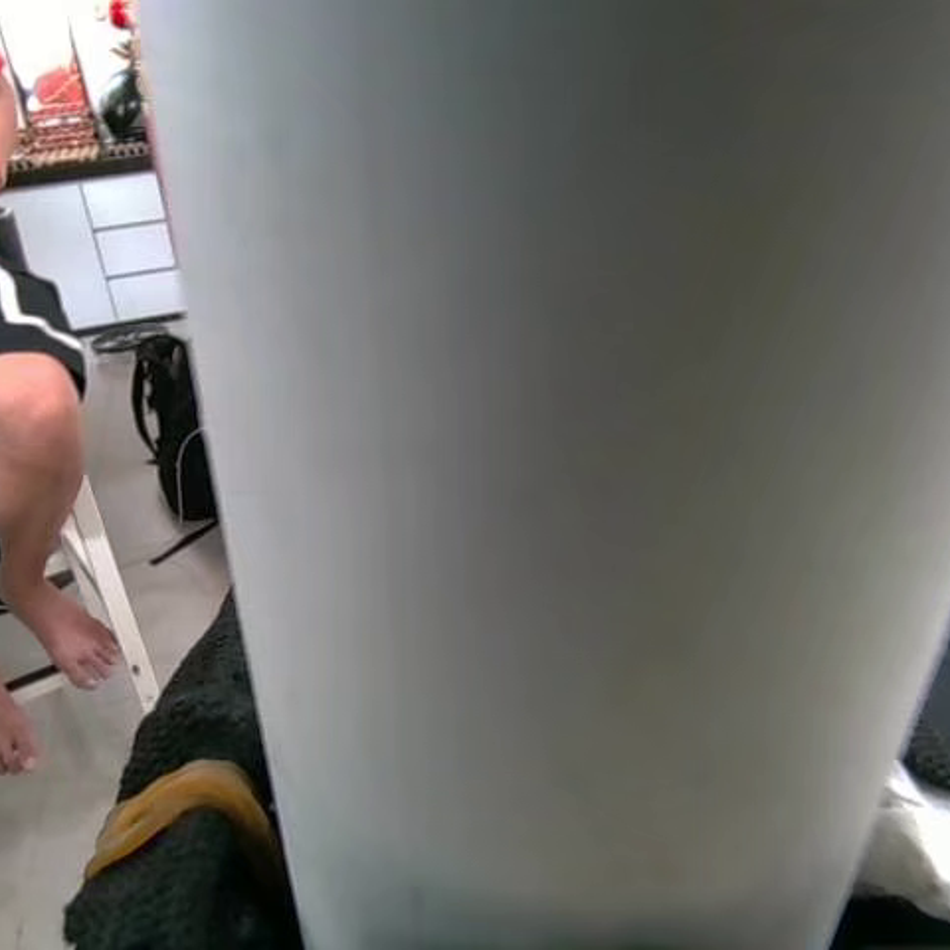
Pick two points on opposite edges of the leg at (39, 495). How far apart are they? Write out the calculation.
Physical size: about 43.0 cm
Edge pixels: (5, 355), (86, 688)
Size in the image = sqrt((86 - 5)^2 + (688 - 355)^2) = 343 px
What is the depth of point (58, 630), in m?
0.984
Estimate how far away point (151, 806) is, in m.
0.064
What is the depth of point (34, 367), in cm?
89.3
